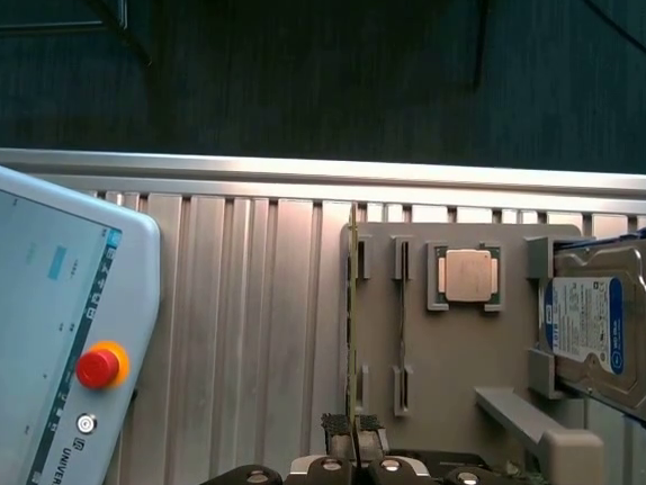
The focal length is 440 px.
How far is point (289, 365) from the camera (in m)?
0.39
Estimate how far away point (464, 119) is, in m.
1.25
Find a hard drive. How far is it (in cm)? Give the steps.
Pixel: (616, 329)
Edges: (616, 241), (616, 407)
Size in pixels = 407 - 241 = 166 px
True size ~ 10.2 cm
Depth = focal length * true size / size in pixels = 440 * 10.2 / 166 = 27.0 cm
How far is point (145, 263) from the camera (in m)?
0.36
